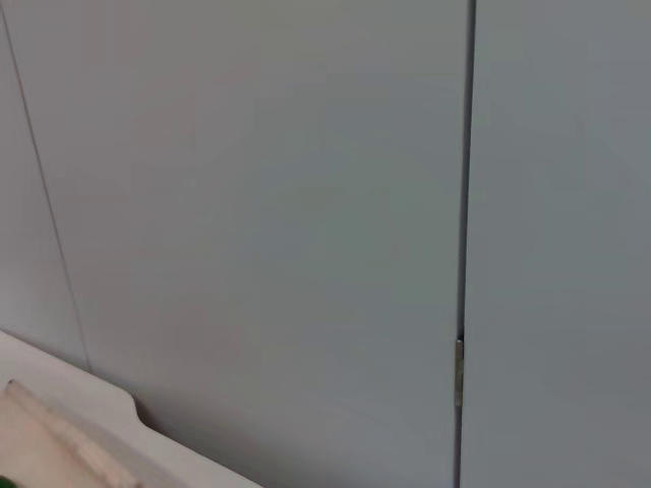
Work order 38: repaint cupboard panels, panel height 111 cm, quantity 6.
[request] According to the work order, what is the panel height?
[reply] 111 cm
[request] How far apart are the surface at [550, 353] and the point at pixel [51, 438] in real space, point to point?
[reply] 40.1 cm
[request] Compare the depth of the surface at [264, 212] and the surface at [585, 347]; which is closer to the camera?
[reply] the surface at [585, 347]
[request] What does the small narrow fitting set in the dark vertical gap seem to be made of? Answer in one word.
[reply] Metal
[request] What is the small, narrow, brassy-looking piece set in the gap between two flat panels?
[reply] A hinge
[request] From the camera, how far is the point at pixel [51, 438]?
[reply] 50.3 cm
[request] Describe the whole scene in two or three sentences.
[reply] Plain, pale grey panels fill most of the view, split by a dark vertical gap on the right and a thinner slanted line on the left. A whitish edge with a step in it runs diagonally across the lower left. A blurry tan object and a bit of green show in the bottom-left corner.
